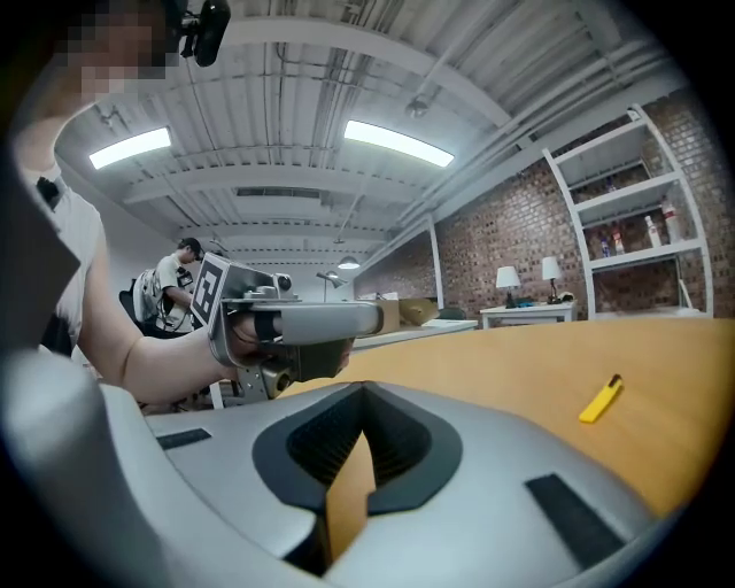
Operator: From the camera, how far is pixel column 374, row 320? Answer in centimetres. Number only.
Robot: 13.3
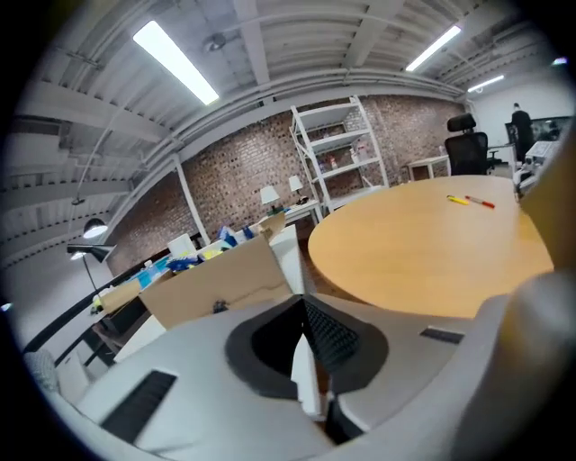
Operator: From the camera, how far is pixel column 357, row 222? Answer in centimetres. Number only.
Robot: 52.4
